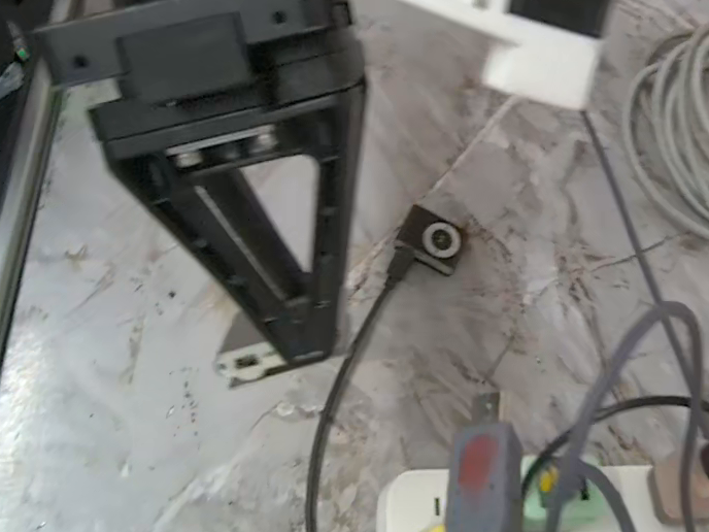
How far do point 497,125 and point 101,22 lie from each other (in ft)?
1.174

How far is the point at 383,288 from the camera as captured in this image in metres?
0.416

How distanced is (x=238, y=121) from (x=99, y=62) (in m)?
0.034

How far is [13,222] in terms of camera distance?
0.418 m

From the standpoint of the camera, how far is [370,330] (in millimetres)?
408

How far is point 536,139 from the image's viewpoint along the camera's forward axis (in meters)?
0.480

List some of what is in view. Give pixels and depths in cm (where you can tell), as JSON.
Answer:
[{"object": "small black player", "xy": [436, 241], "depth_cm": 42.6}, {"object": "pink charger", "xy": [699, 487], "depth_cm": 30.6}, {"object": "grey cable plug", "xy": [482, 487]}]

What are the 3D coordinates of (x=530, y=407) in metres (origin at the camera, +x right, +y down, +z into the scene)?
(0.103, 0.075, 0.394)

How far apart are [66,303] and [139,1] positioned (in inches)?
9.62

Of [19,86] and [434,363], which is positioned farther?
[19,86]

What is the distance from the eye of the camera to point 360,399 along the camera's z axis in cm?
39.0

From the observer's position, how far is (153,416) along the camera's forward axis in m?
0.380

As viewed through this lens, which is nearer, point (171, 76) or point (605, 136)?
point (171, 76)

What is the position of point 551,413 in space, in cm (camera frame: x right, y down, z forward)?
(11.6, 7.9, 39.4)

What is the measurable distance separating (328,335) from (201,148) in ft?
0.216

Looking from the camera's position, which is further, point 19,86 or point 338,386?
point 19,86

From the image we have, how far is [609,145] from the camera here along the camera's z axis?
19.02 inches

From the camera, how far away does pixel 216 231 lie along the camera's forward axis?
0.209 meters
